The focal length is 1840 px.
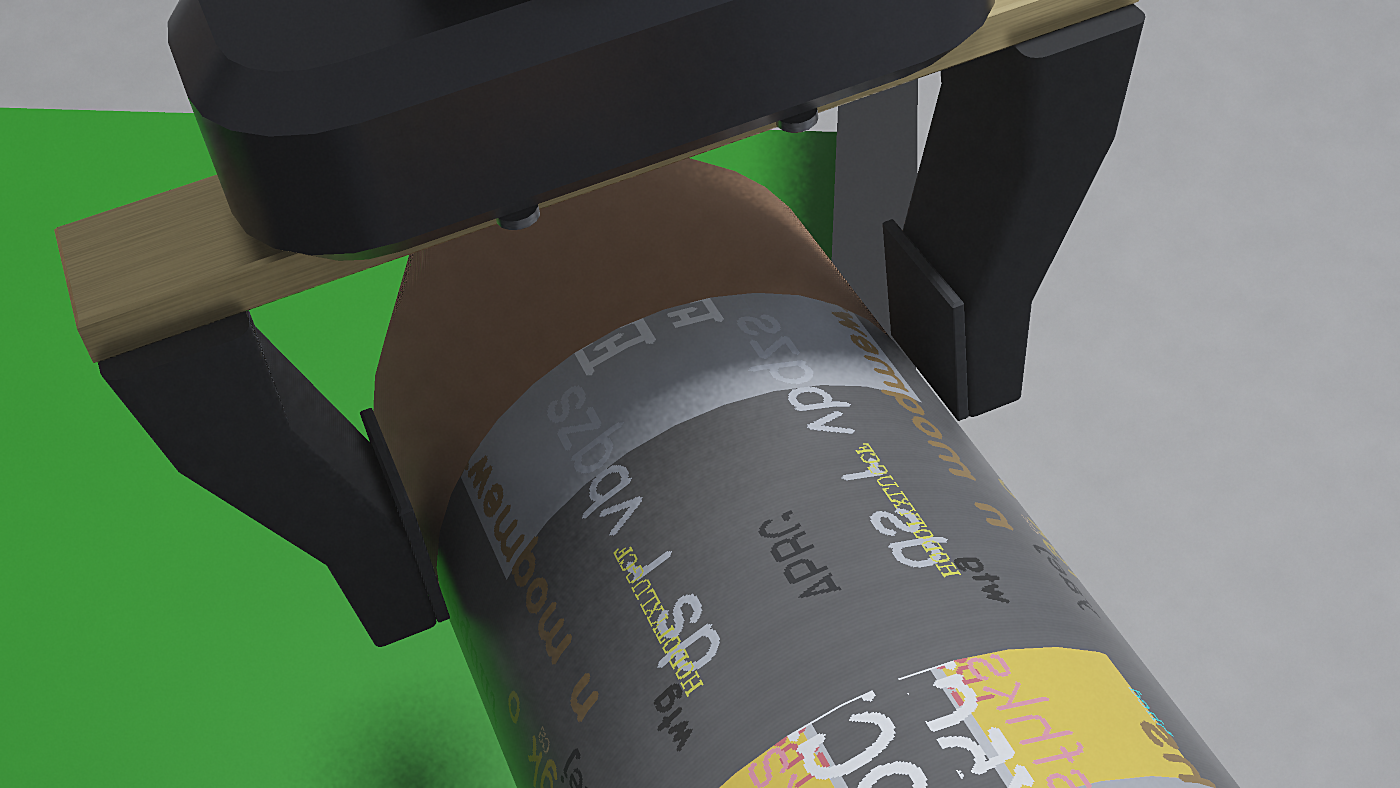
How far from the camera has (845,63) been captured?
201mm

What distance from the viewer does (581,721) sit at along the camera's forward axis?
21.1 cm

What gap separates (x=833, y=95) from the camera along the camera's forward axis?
0.205m

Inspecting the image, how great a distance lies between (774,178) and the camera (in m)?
0.714

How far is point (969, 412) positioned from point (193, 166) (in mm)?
534

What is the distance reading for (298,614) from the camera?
2.001 ft

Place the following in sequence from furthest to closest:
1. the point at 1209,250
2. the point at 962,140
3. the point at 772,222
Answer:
the point at 1209,250 → the point at 772,222 → the point at 962,140

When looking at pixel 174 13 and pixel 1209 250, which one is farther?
pixel 1209 250

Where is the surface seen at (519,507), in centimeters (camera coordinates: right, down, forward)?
(-2.3, 1.4, 23.2)

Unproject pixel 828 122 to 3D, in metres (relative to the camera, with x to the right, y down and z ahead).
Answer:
(0.137, -0.290, 1.958)

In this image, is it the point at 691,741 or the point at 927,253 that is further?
the point at 927,253

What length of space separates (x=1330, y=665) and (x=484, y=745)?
3.834 feet

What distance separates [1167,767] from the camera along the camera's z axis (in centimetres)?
18.9

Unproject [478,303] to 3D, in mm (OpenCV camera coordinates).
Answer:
(-31, -13, 255)

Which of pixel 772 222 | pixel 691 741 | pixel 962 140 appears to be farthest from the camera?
pixel 772 222

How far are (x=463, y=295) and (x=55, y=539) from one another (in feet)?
1.384

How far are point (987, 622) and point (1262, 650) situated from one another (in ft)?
4.815

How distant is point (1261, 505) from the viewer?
1.665 m

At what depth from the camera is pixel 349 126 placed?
0.183 m

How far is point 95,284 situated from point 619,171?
0.059 m

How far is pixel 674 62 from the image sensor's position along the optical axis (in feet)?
0.632
